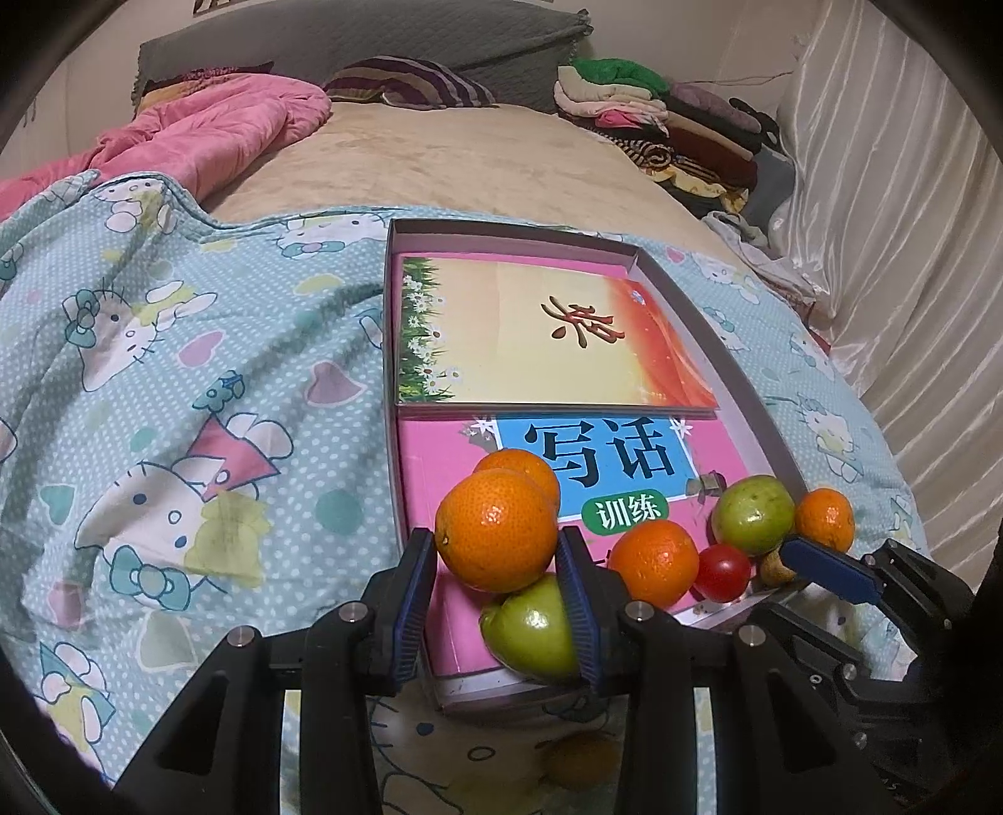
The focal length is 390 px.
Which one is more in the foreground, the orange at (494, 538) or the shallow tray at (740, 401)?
The closer one is the orange.
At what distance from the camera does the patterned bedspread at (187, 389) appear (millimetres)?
The camera is 157 mm from the patterned bedspread at (187, 389).
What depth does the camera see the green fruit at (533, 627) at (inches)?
Close to 4.2 in.
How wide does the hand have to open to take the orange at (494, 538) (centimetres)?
The orange at (494, 538): about 3.7 cm.
